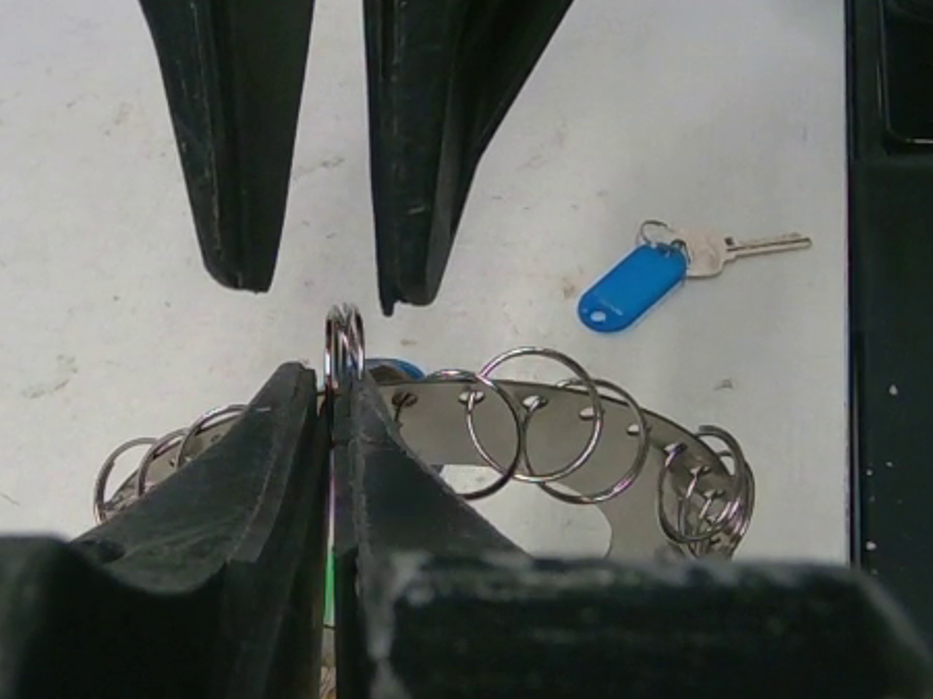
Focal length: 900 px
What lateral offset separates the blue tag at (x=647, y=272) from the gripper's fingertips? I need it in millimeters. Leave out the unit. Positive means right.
+113
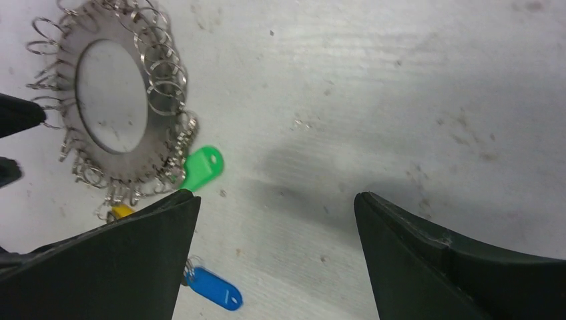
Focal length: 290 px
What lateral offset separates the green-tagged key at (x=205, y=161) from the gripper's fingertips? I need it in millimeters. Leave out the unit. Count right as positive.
-48
